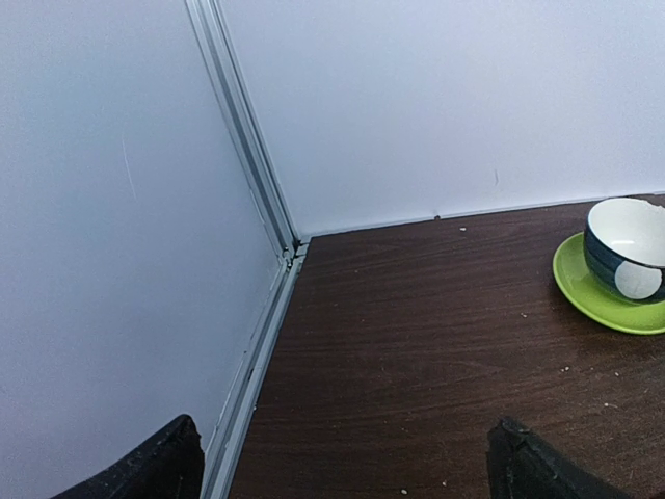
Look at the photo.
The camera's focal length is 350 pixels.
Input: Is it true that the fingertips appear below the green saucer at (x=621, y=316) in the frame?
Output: yes
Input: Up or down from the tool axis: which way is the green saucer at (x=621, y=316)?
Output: down
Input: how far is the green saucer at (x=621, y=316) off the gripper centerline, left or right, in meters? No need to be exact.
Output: right 0.24 meters
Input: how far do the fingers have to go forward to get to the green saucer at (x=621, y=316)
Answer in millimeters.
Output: 129 millimeters
